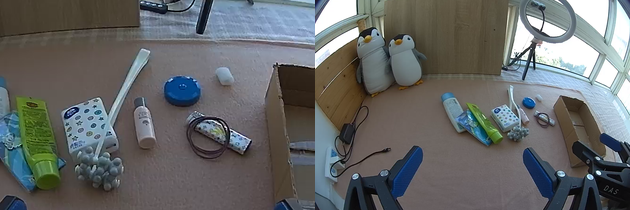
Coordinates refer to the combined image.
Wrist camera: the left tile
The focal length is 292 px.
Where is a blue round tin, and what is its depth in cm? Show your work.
Location: (184, 90)
Edges: (163, 91), (200, 91)
Apparent span = 200 - 163 = 37 px
Actual span ~ 5.0 cm
Distance = focal length * actual span / apparent span = 292 * 5.0 / 37 = 39.5 cm
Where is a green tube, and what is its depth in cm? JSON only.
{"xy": [39, 142], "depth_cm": 32.7}
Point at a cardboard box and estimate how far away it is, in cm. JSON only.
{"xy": [282, 147], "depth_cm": 27.3}
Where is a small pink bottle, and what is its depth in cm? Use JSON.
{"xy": [144, 125], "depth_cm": 34.1}
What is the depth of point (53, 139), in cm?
34.4
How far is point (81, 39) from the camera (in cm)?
51.5
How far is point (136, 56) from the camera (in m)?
0.47
